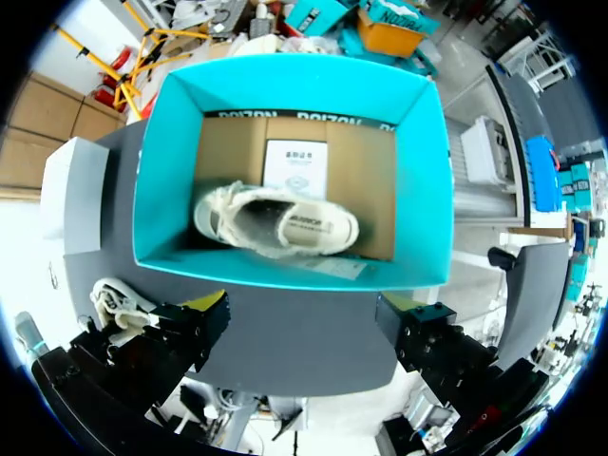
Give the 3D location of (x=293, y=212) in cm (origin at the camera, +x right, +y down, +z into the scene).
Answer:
(-1.5, -1.8, 28.1)

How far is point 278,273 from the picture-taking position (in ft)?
0.734

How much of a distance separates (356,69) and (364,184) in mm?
198

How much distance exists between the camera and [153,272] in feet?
1.137

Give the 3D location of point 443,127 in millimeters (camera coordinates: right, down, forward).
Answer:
(187, -131, 199)

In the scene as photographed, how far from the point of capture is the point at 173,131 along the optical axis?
246 mm

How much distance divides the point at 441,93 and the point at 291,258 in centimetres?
161.0

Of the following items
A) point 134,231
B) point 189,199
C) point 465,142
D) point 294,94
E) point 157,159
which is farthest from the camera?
point 465,142

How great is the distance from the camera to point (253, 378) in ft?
1.152

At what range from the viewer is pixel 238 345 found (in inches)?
13.76

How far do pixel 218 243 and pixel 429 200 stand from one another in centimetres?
35.3

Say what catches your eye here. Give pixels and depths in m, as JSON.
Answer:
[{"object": "shoebox", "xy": [418, 190], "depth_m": 0.274}, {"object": "white card", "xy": [295, 166], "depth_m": 0.345}]

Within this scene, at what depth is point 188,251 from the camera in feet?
0.986

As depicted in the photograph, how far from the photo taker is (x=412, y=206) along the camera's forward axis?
0.953 feet

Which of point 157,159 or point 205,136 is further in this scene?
point 205,136

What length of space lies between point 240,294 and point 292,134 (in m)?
0.310

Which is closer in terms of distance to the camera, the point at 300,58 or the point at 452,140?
the point at 300,58

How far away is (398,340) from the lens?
8.2cm
